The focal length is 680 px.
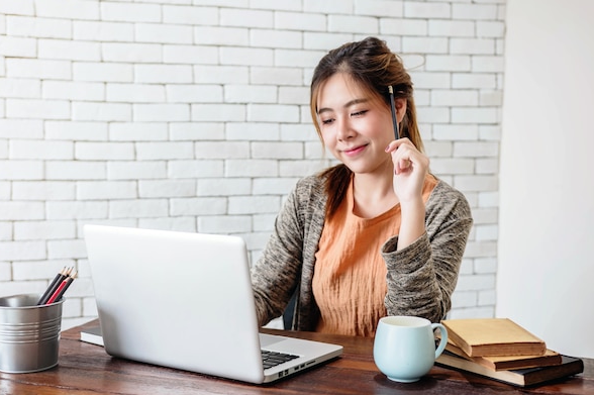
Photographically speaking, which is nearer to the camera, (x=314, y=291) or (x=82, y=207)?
(x=314, y=291)

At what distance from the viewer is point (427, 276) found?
153 centimetres

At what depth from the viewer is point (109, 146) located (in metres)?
2.60

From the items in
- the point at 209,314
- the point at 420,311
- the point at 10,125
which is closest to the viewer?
the point at 209,314

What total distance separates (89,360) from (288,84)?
63.5 inches

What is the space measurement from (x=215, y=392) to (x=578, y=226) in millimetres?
2103

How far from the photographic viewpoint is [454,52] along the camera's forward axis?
286 cm

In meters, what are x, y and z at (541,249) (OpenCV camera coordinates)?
(1.03, 0.22, 2.84)

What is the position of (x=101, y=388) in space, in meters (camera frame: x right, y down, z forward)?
(-0.35, 0.34, 1.21)

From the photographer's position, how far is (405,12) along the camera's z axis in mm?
2809

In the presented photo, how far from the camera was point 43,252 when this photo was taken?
257cm

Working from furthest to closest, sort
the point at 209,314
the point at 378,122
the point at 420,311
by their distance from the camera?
the point at 378,122 → the point at 420,311 → the point at 209,314

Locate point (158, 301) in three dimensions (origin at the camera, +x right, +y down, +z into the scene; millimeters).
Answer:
(-267, 200, 1297)

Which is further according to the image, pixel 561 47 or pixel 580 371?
pixel 561 47

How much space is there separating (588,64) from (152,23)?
176cm

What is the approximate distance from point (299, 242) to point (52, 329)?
883 millimetres

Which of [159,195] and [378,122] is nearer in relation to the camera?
[378,122]

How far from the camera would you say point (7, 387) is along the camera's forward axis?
1.22 metres

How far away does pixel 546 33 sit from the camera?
2790 millimetres

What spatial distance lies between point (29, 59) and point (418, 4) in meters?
1.56

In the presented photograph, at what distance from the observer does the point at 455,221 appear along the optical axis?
1.81m

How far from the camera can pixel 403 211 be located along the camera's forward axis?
64.0 inches

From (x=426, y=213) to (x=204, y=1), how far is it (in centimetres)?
135
